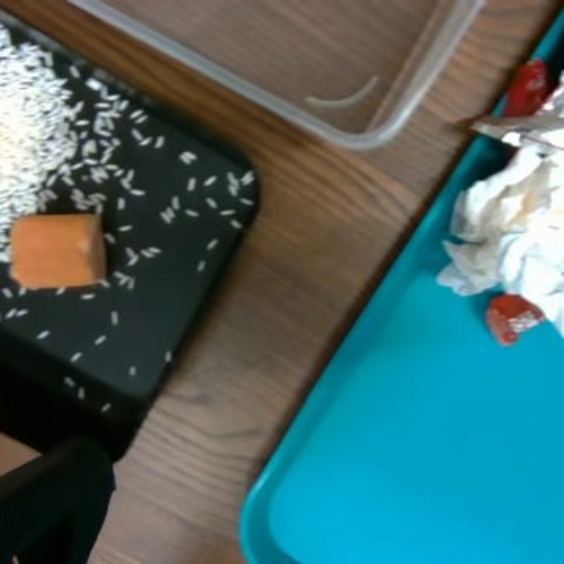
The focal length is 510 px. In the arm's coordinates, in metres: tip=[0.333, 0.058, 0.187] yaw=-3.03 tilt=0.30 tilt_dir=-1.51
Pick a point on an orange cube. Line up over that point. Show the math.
Orange cube: pixel (60, 249)
Where the gripper would land: (345, 289)
Error right in the picture ≈ -0.144 m
Error up in the picture ≈ 0.023 m
Picture right, in the arm's axes = (cos(yaw), sin(yaw)) = (cos(-3.03), sin(-3.03)) = (-0.994, -0.111)
Picture up, in the arm's axes = (-sin(yaw), cos(yaw)) = (0.111, -0.994)
Move = error right · picture right + error up · picture up = -0.144 · (-0.994, -0.111) + 0.023 · (0.111, -0.994) = (0.146, -0.007) m
New position = tip + move = (0.333, 0.058) + (0.146, -0.007) = (0.479, 0.051) m
Distance to move = √(0.146² + (-0.007)²) = 0.146 m
Lined up before the move (within 0.02 m)? 0.146 ≥ 0.02, so no
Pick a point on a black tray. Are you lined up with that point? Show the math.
Black tray: pixel (148, 320)
Where the gripper would land: (345, 289)
Error right in the picture ≈ -0.111 m
Error up in the picture ≈ -0.019 m
Picture right, in the arm's axes = (cos(yaw), sin(yaw)) = (cos(-3.03), sin(-3.03)) = (-0.994, -0.111)
Picture up, in the arm's axes = (-sin(yaw), cos(yaw)) = (0.111, -0.994)
Move = error right · picture right + error up · picture up = -0.111 · (-0.994, -0.111) + (-0.019) · (0.111, -0.994) = (0.108, 0.031) m
New position = tip + move = (0.333, 0.058) + (0.108, 0.031) = (0.441, 0.089) m
Distance to move = √(0.108² + 0.031²) = 0.112 m
Lined up (within 0.02 m)? 0.112 ≥ 0.02, so no
